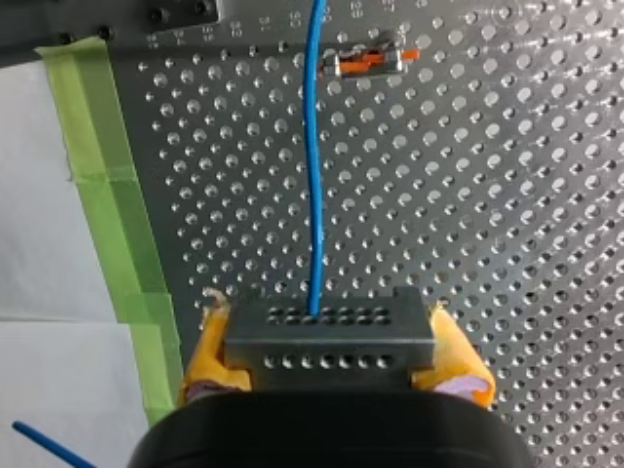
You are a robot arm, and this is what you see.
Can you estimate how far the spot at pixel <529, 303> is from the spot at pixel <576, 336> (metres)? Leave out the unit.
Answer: 0.043
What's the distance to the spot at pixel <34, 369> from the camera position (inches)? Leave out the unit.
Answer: 20.7
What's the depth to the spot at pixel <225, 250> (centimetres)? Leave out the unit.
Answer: 44.6
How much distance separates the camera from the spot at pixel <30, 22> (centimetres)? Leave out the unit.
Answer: 42.1
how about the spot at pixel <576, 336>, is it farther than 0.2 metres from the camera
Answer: Yep
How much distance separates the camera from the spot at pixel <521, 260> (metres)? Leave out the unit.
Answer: 0.408
